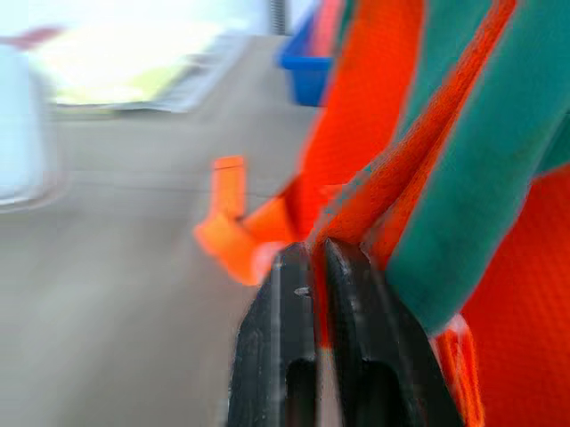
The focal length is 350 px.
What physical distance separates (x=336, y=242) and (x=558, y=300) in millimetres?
59

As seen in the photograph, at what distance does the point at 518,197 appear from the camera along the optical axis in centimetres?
7.3

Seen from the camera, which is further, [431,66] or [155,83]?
[155,83]

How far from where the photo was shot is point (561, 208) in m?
0.087

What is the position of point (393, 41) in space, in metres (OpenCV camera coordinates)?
(0.040, -0.061, 0.123)

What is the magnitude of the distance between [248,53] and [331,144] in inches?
17.64

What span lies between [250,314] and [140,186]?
0.289 meters

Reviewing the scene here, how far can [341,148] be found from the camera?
141mm

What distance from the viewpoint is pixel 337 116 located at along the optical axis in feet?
0.463

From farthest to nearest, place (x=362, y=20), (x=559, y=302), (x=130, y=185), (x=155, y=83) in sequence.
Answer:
(x=155, y=83) → (x=130, y=185) → (x=362, y=20) → (x=559, y=302)

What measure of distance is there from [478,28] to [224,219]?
7.13 inches

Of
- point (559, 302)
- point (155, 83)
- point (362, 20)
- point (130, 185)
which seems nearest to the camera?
point (559, 302)

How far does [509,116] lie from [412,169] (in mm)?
23

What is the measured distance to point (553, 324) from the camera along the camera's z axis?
0.091 metres

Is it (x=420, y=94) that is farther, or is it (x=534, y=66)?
(x=420, y=94)

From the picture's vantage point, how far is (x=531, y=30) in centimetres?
6.8

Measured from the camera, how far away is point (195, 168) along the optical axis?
342mm

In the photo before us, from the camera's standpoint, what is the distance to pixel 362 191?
0.309ft

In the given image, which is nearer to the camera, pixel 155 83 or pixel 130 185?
pixel 130 185

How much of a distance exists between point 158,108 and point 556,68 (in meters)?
0.426

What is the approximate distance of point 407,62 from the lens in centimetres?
12.0

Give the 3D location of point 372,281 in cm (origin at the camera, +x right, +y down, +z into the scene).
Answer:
(2.0, 1.5, 7.4)

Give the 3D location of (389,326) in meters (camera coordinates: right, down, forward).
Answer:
(0.020, 0.021, 0.064)
